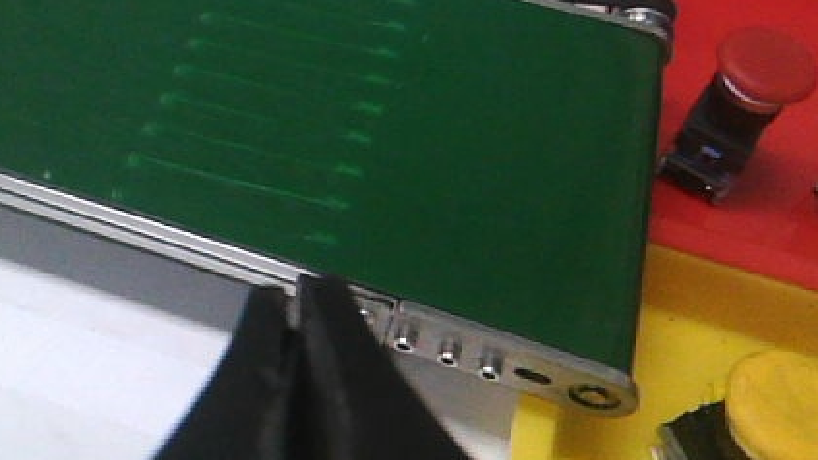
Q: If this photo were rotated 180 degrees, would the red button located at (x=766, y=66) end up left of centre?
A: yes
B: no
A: A
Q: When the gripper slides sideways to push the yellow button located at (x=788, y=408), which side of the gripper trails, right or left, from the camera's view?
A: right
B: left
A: B
